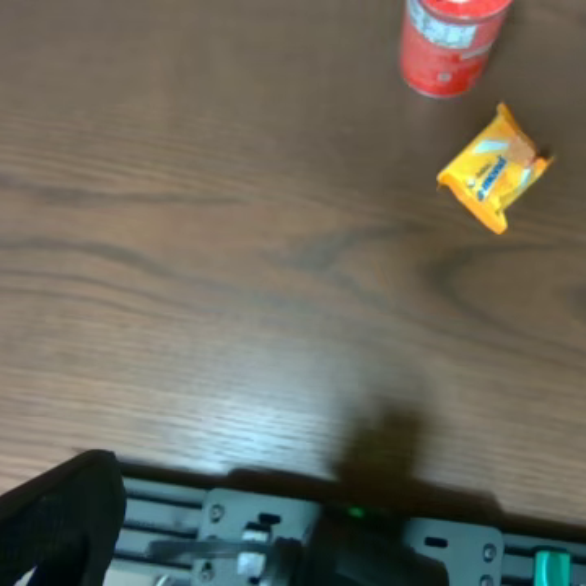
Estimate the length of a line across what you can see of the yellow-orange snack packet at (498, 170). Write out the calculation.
Actual size ~ 6.5 cm
Edges: (467, 207), (527, 137)
Apparent size = sqrt((527 - 467)**2 + (207 - 137)**2) = 92 px
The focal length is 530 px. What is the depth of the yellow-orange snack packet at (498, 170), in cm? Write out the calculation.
Distance from the camera = focal length * actual size / apparent size = 530 * 6.5 / 92 = 37.4 cm
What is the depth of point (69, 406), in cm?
38.3
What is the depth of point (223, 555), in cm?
32.9
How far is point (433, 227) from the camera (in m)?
0.398
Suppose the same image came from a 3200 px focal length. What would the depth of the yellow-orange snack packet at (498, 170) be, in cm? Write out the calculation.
Distance from the camera = focal length * actual size / apparent size = 3200 * 6.5 / 92 = 226.1 cm
